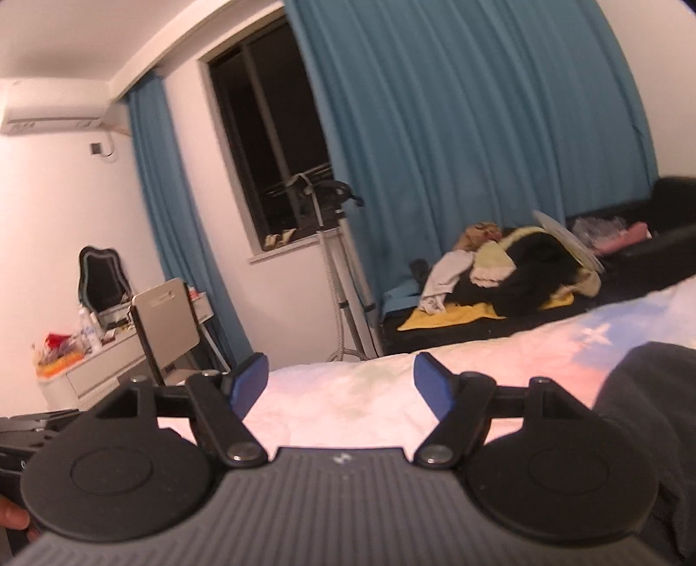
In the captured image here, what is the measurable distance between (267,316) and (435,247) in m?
1.086

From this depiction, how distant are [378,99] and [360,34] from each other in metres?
0.371

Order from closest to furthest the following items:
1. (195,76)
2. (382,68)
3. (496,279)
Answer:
(496,279) < (382,68) < (195,76)

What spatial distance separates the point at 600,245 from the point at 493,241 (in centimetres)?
49.7

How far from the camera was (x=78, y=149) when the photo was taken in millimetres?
1371

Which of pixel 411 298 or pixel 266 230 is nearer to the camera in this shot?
pixel 411 298

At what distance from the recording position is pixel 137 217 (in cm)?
179.7

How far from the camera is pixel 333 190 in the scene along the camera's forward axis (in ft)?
4.270

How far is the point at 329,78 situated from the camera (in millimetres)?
1367

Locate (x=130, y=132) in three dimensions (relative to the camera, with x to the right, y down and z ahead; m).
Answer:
(-1.484, -1.052, 1.733)

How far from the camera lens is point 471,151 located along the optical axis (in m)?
1.316

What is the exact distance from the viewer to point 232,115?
1.750 m

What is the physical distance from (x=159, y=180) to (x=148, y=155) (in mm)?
204

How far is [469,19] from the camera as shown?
3.510 ft

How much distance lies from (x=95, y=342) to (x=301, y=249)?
3.905 feet

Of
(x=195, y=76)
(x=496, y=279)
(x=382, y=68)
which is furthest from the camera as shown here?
(x=195, y=76)

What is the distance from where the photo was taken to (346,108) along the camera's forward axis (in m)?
1.404

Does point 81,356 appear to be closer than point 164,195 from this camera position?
Yes

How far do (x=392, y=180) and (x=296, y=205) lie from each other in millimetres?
602

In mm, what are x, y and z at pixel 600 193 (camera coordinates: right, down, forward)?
(1246, -435, 1160)

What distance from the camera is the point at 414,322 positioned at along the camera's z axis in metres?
1.157

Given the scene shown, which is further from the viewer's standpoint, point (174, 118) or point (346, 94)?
point (174, 118)

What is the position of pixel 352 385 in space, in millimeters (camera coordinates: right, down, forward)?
(18, 197, 609)
